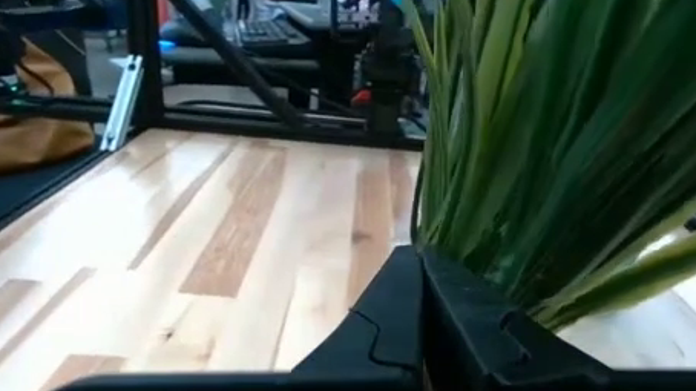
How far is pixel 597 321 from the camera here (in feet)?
1.30

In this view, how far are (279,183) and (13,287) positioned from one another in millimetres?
283

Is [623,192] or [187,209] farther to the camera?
[187,209]

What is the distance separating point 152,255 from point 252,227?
0.314ft

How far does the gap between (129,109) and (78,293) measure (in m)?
0.39

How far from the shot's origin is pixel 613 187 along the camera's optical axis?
99mm

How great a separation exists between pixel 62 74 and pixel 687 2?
5.325 feet

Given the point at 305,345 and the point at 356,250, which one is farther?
the point at 356,250

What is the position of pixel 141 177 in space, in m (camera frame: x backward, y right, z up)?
(-0.570, -0.232, 0.021)

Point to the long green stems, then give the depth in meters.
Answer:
(597,121), 0.096 meters

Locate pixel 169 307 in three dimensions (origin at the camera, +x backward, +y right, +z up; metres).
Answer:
(-0.371, -0.130, -0.082)

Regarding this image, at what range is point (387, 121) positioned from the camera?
75.5 centimetres

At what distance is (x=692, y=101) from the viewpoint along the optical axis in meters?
0.09

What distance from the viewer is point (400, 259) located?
95 millimetres

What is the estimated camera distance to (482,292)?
0.08m

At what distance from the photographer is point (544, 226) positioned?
0.344ft

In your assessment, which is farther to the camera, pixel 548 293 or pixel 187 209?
pixel 187 209

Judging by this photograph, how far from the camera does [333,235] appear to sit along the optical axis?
0.49 metres
